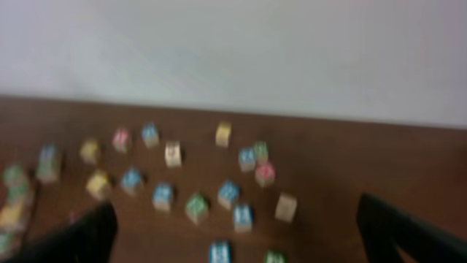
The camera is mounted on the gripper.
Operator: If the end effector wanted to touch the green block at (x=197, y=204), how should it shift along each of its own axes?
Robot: 6.3 centimetres left, 23.0 centimetres down and 26.2 centimetres forward
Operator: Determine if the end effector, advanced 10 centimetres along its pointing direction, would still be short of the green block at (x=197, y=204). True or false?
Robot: True
